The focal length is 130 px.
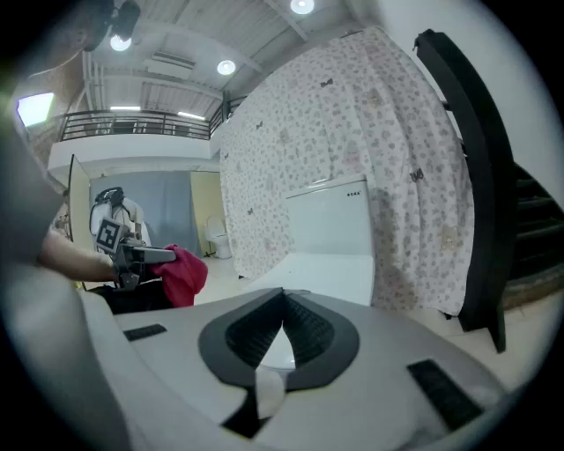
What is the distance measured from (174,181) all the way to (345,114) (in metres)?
2.806

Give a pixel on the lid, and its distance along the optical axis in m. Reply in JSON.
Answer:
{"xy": [328, 269], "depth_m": 0.418}

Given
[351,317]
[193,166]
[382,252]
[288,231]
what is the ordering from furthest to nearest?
[193,166], [288,231], [382,252], [351,317]

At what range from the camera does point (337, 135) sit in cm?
62.9

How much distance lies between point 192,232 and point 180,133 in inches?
113.57

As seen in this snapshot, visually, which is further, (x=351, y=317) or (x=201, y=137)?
(x=201, y=137)

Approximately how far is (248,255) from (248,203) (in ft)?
1.732

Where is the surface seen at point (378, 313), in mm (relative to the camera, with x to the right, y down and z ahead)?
(55, 52, 58)

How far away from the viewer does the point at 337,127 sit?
2.019ft

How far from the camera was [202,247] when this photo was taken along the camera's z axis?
2.313m

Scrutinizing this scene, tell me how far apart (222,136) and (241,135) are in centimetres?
44.6

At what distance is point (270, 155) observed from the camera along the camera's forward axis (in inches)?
36.68

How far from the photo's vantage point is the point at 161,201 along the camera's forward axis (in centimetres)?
185.5

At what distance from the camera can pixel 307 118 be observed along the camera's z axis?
27.64 inches

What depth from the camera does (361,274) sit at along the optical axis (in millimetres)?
344

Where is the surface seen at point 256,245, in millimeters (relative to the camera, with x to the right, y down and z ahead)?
(-251, 211, 1204)

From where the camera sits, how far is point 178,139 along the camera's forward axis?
8.211 feet

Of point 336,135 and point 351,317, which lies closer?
point 351,317
